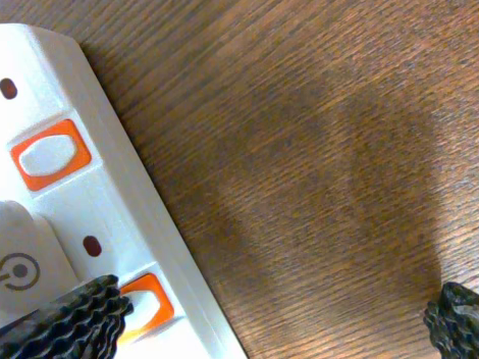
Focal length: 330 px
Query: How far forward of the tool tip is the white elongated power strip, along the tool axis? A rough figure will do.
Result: About 3 cm.
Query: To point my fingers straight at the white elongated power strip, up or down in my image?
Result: Up, toward the white elongated power strip.
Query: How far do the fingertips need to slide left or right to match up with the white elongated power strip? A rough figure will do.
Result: I'd say 8 cm left.
